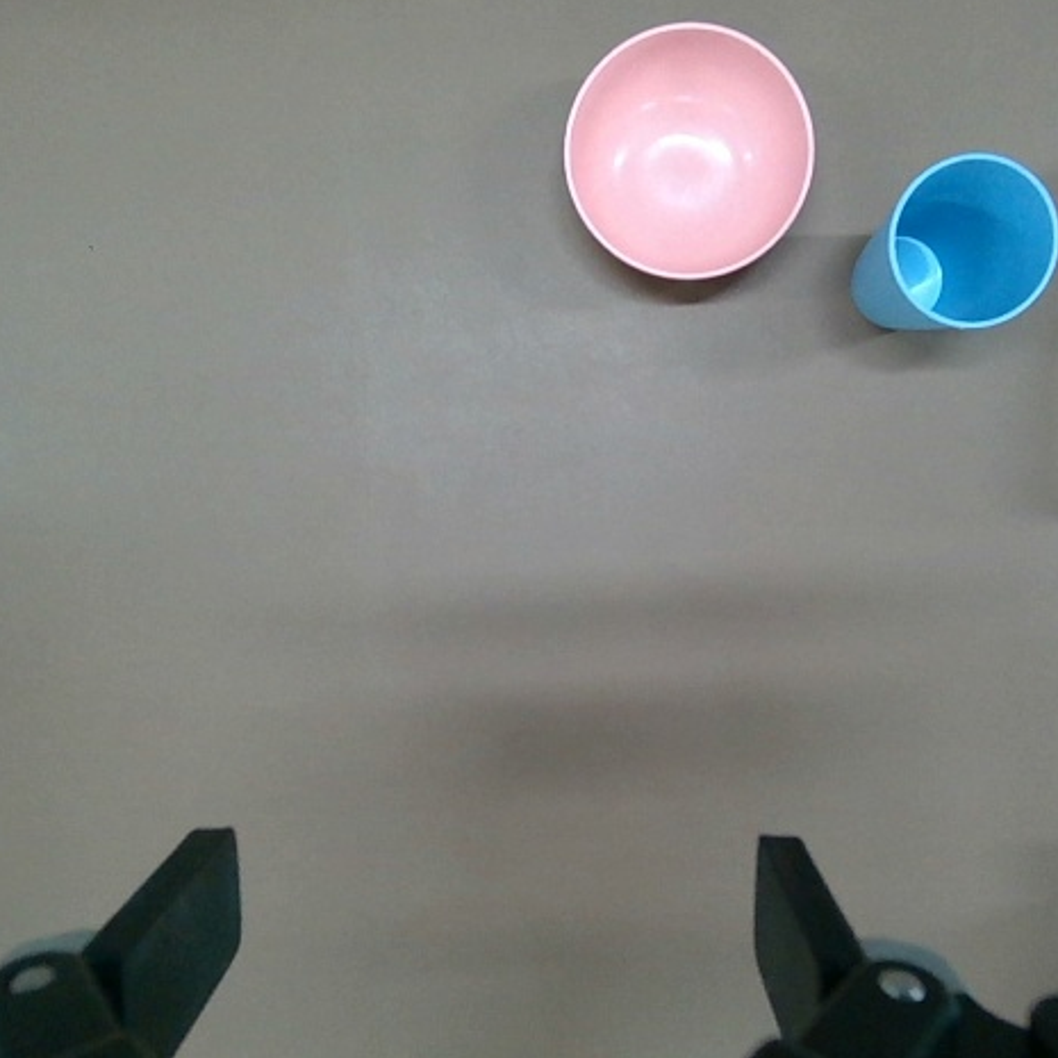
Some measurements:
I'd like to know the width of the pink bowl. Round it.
That'd be about 13cm.

